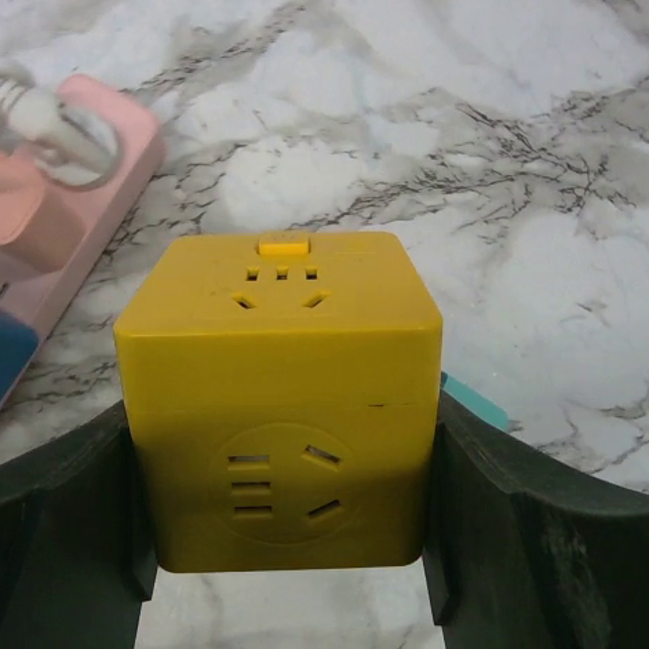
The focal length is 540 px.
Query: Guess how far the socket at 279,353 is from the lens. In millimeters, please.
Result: 92 mm
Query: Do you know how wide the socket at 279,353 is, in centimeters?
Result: 5.6 cm
